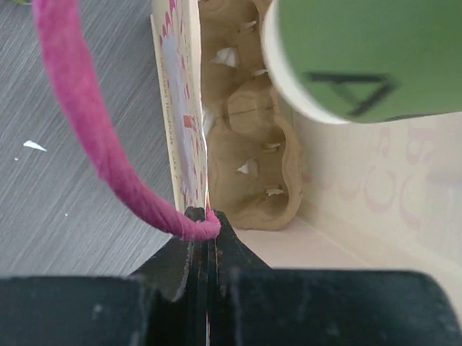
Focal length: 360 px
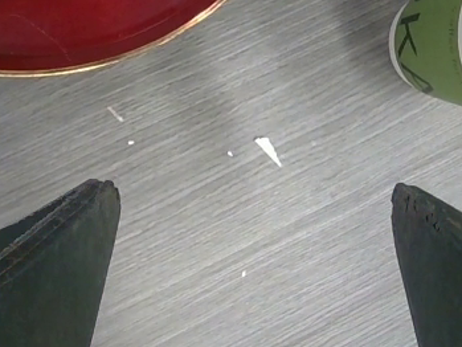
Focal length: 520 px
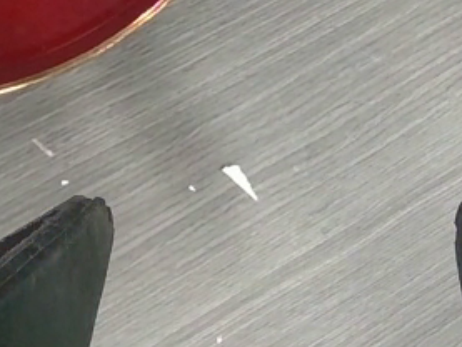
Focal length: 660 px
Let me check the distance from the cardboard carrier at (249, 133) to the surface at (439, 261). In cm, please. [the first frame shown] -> Around 19.5 centimeters
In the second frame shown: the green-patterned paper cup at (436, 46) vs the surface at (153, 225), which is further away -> The surface at (153, 225)
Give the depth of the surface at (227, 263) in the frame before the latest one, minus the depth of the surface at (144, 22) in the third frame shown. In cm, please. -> 4.7 centimeters
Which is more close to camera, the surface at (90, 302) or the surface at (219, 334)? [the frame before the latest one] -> The surface at (90, 302)
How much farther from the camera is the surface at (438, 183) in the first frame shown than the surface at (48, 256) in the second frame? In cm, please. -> 7.9 centimeters
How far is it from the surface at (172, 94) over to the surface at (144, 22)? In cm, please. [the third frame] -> Around 4.2 centimeters
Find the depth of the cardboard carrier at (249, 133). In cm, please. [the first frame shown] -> Around 33.5 centimeters
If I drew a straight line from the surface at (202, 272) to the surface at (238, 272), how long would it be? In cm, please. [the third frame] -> Around 1.6 centimeters
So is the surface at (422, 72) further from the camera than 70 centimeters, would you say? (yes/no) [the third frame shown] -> No
